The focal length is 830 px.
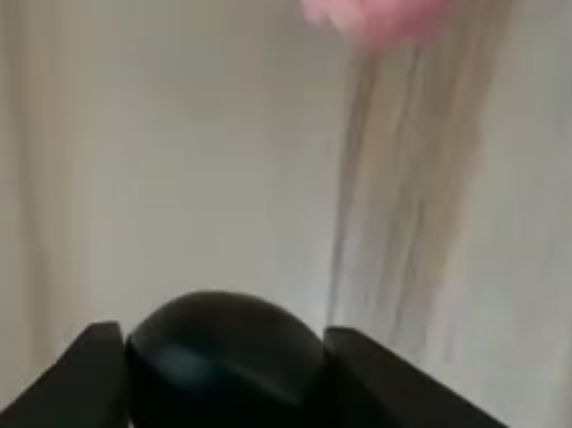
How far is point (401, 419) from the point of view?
0.260ft

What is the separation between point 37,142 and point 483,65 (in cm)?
7.7

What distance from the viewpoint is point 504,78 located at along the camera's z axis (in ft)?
0.48

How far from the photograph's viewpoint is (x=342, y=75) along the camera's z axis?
14.3cm

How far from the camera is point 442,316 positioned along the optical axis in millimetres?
163

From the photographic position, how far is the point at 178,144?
14.7 centimetres

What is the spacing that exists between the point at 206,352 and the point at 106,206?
6.6cm

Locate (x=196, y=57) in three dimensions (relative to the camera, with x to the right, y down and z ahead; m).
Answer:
(-0.016, -0.027, 0.141)

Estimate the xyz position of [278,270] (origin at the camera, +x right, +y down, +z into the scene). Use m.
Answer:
(-0.002, 0.011, 0.158)

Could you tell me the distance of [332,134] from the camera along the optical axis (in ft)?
0.48

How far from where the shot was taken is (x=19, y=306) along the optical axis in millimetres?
159

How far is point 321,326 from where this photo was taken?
16.3cm

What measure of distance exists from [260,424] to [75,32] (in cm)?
7.8

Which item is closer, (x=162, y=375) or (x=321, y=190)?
(x=162, y=375)

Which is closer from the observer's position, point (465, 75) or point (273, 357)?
point (273, 357)

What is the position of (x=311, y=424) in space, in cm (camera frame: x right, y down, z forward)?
(0.2, 2.3, 9.2)

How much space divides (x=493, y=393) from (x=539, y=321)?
0.02 m

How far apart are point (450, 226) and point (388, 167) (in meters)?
0.02

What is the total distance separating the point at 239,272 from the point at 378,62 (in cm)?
4.6

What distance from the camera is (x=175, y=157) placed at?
0.15 m

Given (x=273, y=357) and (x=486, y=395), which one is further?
(x=486, y=395)
